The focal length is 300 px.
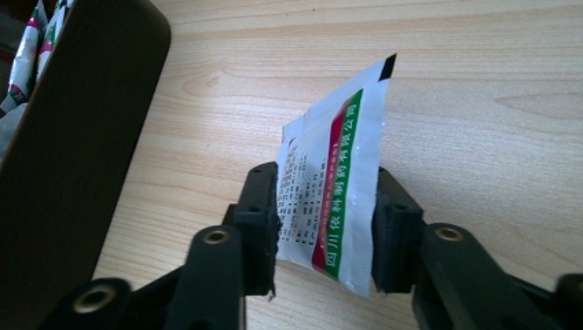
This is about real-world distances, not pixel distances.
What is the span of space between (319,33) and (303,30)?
0.037 feet

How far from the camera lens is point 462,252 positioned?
0.201ft

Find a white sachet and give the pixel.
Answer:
[330, 200]

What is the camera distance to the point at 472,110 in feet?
0.446

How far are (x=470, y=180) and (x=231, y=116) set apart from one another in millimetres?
130

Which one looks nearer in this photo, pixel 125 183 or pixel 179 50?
pixel 125 183

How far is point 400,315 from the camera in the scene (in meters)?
0.122

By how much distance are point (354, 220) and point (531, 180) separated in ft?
0.308

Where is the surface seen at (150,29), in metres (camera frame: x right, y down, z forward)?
(-0.094, -0.091, 0.199)

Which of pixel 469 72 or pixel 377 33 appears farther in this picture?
pixel 377 33

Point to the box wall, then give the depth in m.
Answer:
(74, 138), 0.160 m

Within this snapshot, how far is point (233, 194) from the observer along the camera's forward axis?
0.164m

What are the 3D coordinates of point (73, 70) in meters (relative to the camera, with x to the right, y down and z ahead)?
(-0.114, -0.049, 0.156)

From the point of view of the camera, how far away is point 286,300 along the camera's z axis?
139 millimetres

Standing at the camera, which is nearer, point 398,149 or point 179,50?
point 398,149

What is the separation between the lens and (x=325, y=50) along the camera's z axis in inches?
6.77

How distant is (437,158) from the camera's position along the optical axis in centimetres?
13.5

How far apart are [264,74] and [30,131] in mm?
121

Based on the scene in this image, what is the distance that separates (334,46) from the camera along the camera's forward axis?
0.560 feet
